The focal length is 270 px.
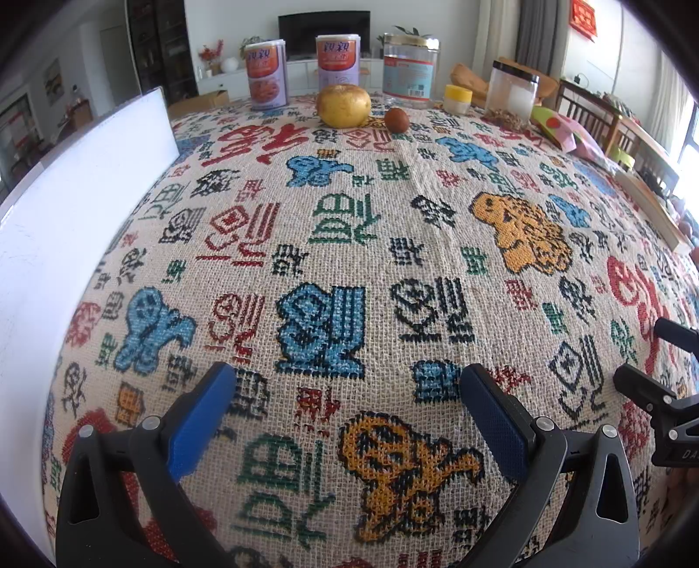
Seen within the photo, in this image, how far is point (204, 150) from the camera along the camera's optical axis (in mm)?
262

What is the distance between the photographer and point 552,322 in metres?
0.12

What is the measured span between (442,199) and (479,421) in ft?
0.53

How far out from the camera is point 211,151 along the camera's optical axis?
0.841ft

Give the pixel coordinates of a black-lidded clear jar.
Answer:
(512, 94)

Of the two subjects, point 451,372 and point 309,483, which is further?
point 451,372

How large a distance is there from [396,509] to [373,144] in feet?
0.95

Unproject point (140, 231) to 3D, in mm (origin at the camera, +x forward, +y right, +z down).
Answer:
(177, -175, -49)

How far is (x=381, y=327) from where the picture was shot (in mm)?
127

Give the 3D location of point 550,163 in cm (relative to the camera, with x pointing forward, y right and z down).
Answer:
(26.7, 28.6, -17.6)

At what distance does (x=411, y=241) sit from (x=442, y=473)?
12.8 centimetres

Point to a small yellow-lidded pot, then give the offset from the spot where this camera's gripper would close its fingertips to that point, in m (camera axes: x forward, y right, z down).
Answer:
[457,98], offset (0.194, 0.178, -0.338)

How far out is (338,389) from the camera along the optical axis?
109 mm

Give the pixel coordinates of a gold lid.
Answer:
[411, 41]

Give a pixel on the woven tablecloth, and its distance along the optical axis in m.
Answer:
(349, 261), 0.151 m

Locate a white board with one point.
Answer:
[65, 218]

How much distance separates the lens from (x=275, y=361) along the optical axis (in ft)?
0.38

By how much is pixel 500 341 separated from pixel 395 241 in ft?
0.28

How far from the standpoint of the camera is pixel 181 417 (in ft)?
0.21

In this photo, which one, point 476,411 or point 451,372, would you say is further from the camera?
point 451,372

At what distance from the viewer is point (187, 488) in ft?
0.25

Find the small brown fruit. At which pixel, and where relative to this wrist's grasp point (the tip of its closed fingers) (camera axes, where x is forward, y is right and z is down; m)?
(396, 119), offset (0.123, 0.057, -0.224)
